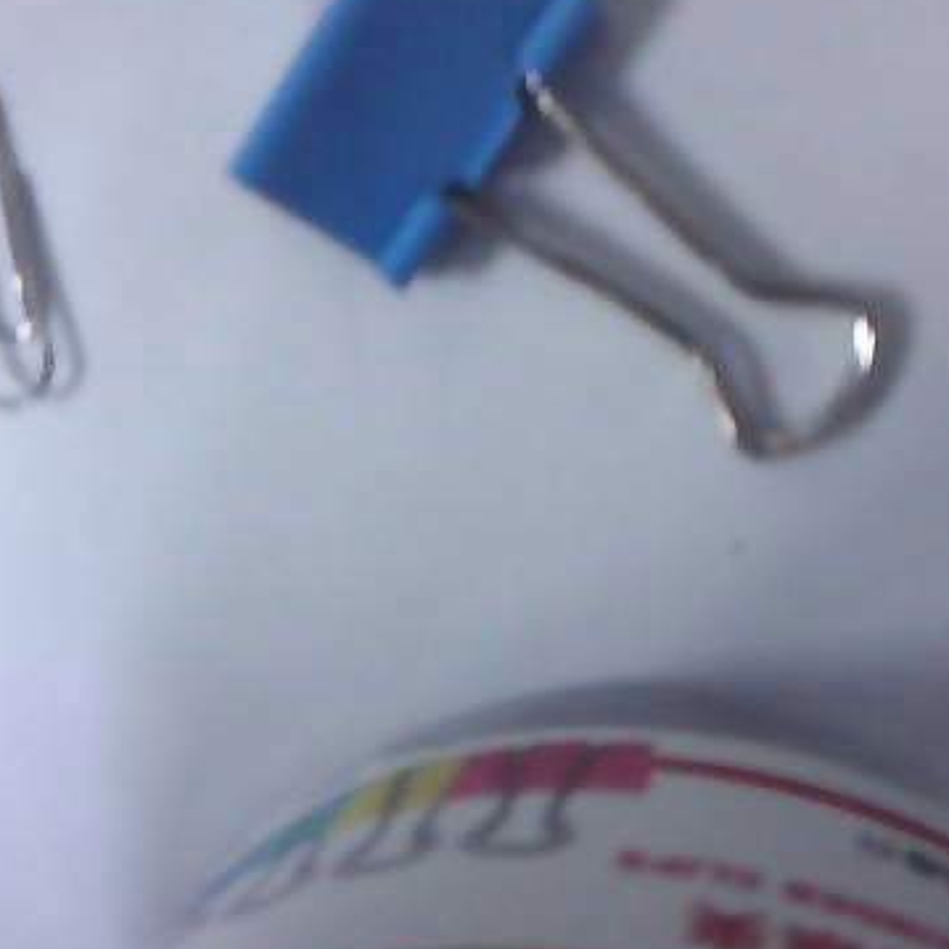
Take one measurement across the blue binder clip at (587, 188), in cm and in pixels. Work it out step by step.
True size ≈ 4.7 cm
Edges: (325, 14), (869, 376)
Size in pixels = √((869 − 325)² + (376 − 14)²) = 653 px
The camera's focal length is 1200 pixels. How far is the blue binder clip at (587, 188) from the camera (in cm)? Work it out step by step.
Depth = focal length × true size ÷ size in pixels = 1200 × 4.7 ÷ 653 = 8.6 cm
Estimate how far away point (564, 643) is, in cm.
9.8
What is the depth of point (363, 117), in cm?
8.7
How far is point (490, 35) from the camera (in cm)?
8.5
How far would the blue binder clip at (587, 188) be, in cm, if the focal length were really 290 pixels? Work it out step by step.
Depth = focal length × true size ÷ size in pixels = 290 × 4.7 ÷ 653 = 2.1 cm
